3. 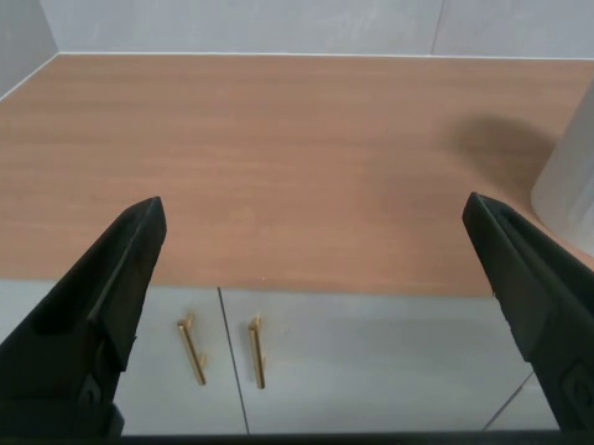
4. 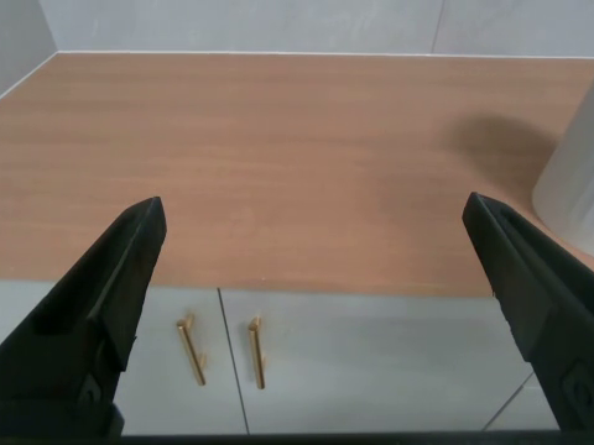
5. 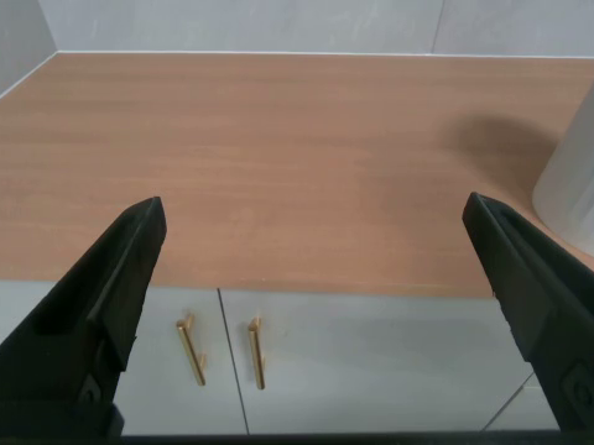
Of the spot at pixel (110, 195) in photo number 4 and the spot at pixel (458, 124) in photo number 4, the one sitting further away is the spot at pixel (458, 124) in photo number 4.
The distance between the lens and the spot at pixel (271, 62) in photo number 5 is 33.2 inches.
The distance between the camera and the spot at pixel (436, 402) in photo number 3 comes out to 25.9 inches.
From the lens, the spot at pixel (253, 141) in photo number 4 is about 23.9 inches away.
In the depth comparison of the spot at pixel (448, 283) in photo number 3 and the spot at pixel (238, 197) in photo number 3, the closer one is the spot at pixel (448, 283) in photo number 3.
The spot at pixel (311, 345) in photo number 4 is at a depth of 20.6 inches.
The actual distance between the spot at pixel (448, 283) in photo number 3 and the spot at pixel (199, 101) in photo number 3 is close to 20.2 inches.
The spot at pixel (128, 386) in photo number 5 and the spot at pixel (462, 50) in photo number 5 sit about 36.1 inches from each other.
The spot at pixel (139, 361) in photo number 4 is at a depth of 22.2 inches.
